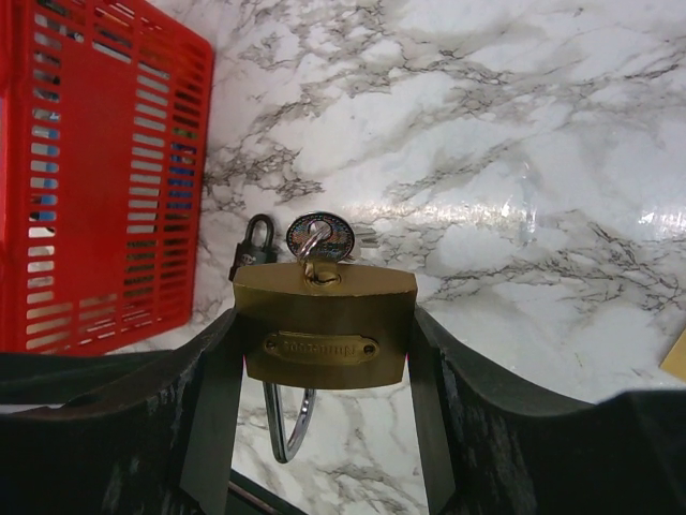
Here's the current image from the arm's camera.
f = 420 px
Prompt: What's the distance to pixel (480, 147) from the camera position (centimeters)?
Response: 36.2 centimeters

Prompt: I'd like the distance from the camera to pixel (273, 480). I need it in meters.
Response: 0.523 meters

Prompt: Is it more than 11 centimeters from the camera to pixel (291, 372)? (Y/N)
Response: Y

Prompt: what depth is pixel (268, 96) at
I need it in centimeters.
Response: 49.8 centimeters

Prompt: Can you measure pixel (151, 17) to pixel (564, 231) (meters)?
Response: 0.472 meters

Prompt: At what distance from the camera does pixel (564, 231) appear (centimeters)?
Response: 32.9 centimeters

